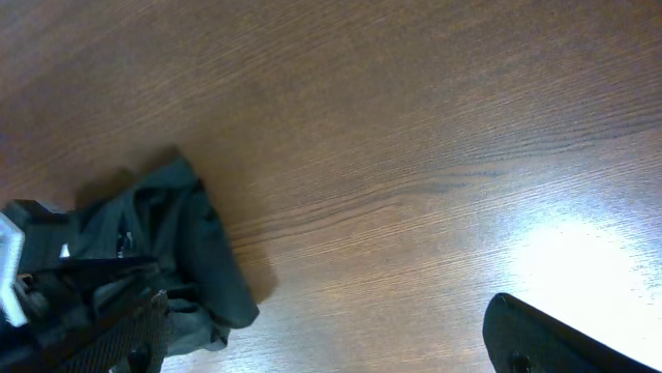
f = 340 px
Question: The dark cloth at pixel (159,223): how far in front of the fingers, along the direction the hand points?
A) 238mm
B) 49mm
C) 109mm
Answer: A

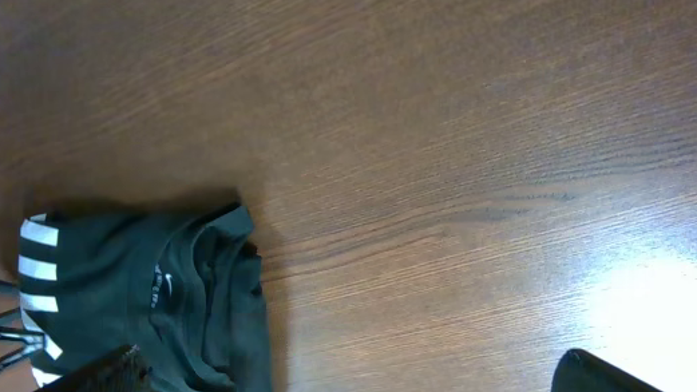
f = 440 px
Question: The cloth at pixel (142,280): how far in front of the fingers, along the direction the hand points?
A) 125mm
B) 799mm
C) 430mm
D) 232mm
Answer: D

